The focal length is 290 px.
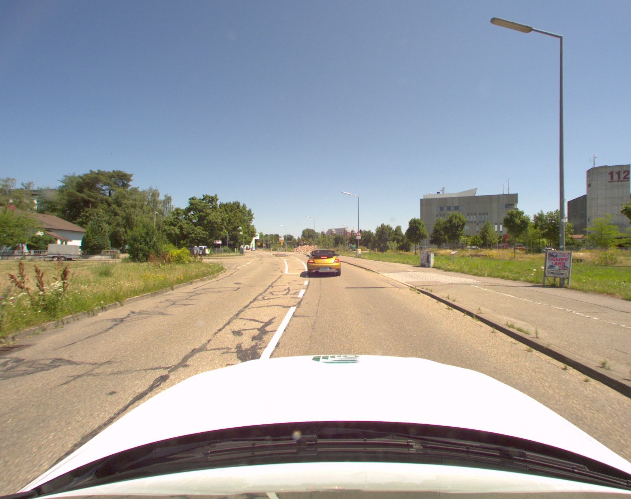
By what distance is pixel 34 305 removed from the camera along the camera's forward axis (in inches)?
265

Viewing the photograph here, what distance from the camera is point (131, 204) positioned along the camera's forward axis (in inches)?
2554

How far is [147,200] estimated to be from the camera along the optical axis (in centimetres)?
7802

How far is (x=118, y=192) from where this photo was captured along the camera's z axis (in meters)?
66.6

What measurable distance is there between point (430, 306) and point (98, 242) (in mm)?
46477

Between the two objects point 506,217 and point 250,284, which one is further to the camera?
point 506,217

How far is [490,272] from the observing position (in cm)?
1321

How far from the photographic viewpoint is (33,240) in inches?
1595

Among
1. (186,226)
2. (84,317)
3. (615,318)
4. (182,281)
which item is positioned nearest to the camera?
(615,318)

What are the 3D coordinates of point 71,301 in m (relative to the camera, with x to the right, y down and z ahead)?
(-5.84, 1.22, 7.32)

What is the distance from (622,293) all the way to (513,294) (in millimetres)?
2635

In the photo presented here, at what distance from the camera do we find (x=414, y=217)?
5359cm

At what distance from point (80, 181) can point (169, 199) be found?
1878 cm

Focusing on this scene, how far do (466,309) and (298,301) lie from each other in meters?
4.38

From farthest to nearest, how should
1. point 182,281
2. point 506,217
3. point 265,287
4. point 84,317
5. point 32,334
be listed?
1. point 506,217
2. point 182,281
3. point 265,287
4. point 84,317
5. point 32,334

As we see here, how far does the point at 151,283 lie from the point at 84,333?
514 cm

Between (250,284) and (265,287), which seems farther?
(250,284)

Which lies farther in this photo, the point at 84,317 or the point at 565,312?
the point at 84,317

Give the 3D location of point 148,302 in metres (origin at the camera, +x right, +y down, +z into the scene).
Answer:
(-5.17, 1.63, 9.35)

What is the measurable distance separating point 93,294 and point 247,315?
449 centimetres

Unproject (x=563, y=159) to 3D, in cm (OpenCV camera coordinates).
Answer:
(826, -296, 906)

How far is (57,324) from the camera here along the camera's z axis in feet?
21.5

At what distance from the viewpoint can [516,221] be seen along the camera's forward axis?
2928cm
